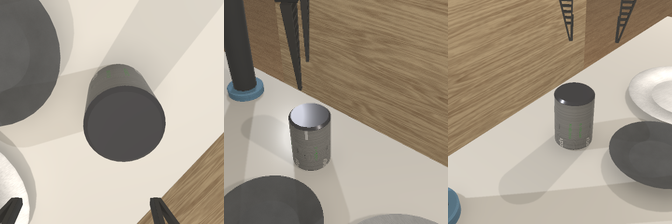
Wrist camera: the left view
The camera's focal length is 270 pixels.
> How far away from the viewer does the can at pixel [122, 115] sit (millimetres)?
236 millimetres
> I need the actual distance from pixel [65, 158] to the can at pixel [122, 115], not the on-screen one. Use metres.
0.166 metres
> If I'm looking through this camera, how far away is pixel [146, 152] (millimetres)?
250 millimetres
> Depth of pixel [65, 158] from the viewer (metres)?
0.373 metres
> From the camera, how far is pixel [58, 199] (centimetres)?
39.6 centimetres
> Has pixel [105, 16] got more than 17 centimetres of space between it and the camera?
yes
